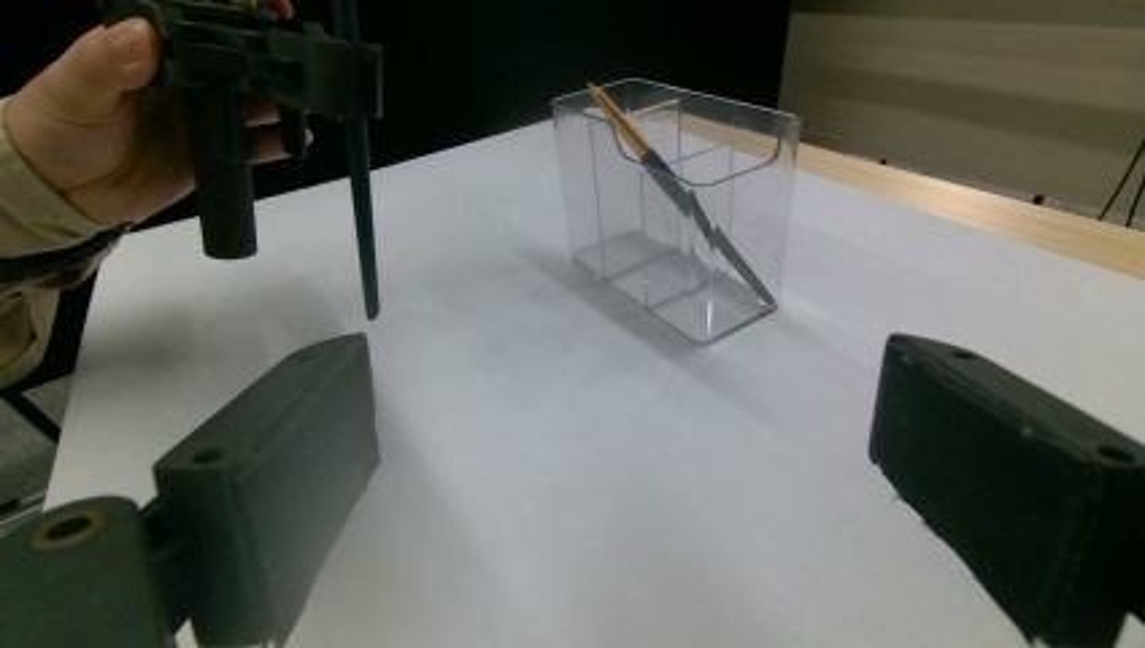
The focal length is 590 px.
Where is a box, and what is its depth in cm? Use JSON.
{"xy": [679, 222], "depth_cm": 26.3}
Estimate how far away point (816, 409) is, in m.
0.248
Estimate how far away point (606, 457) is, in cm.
24.0
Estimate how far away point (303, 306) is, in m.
0.369
